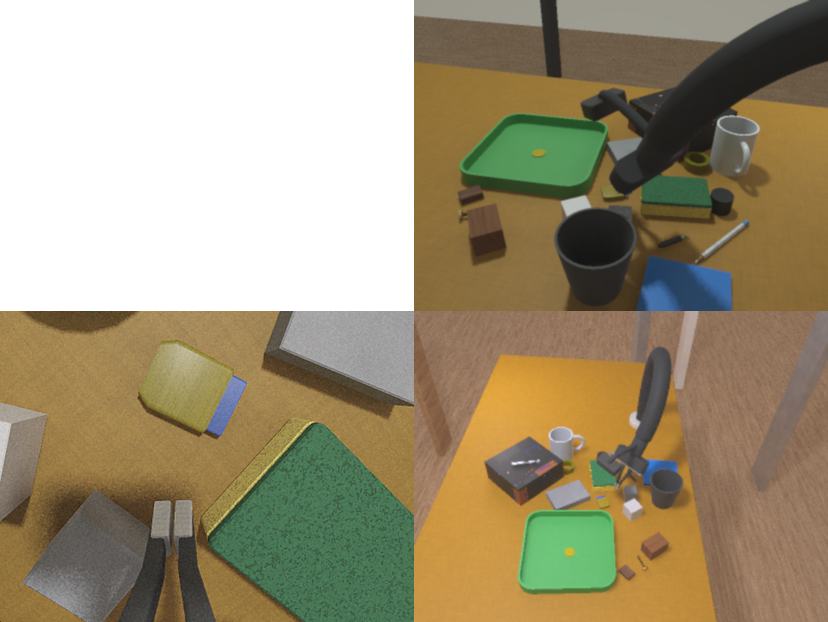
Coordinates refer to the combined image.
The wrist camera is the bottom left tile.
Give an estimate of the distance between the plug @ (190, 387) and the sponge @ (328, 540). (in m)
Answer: 0.088 m.
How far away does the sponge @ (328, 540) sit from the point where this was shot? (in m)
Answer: 0.145 m.
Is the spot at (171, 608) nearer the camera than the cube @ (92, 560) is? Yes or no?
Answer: No.
